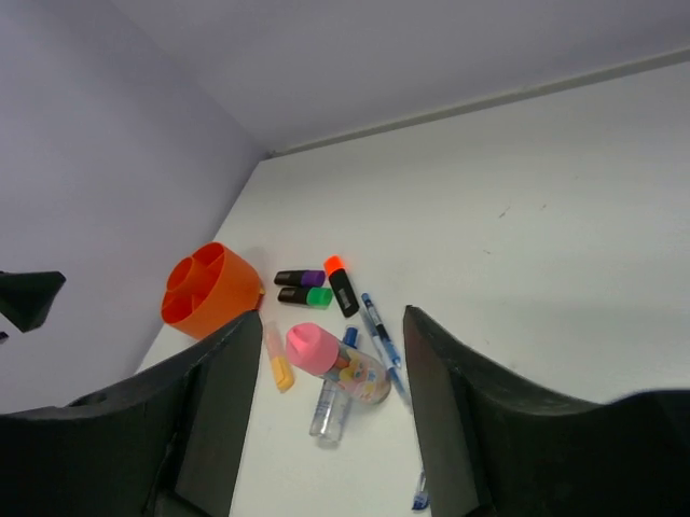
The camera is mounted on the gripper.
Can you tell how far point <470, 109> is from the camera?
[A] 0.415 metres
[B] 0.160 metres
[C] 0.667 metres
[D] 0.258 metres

C

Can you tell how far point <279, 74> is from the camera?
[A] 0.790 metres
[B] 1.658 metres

A

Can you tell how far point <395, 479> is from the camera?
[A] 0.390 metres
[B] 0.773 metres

A

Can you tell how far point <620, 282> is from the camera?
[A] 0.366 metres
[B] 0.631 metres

A

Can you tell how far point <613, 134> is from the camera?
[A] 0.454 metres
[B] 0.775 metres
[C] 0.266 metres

A

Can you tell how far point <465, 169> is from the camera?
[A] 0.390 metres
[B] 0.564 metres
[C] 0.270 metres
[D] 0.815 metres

B

